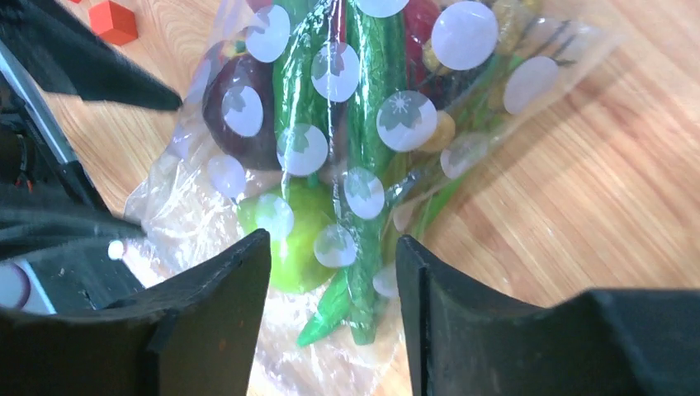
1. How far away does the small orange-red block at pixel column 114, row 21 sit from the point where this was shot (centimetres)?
I'd estimate 30 cm.
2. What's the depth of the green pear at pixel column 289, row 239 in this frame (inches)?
Depth: 8 in.
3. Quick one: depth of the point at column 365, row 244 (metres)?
Roughly 0.19 m from the viewpoint.
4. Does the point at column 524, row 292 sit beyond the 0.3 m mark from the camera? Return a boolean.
False
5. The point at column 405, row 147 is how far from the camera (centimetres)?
16 cm.
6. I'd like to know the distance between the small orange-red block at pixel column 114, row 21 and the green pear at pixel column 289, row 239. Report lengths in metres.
Best guess: 0.26 m.
